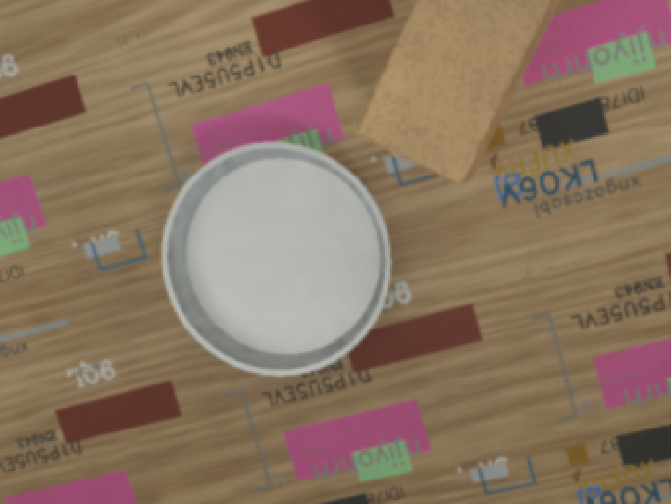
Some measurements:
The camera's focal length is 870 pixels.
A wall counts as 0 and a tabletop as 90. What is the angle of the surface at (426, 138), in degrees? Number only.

90

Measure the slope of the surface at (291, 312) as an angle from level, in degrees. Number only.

0

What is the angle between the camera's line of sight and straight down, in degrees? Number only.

12

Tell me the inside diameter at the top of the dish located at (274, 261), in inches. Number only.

4.0

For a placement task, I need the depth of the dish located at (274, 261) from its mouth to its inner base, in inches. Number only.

0.5

